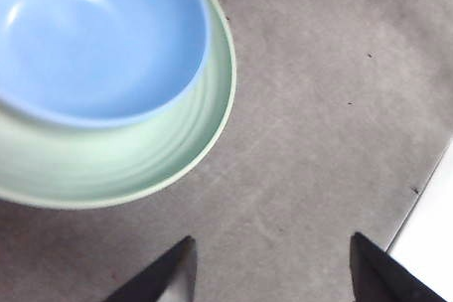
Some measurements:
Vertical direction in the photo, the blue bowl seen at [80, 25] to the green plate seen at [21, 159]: down.
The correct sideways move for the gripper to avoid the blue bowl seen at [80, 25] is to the right.
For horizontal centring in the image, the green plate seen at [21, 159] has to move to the right.
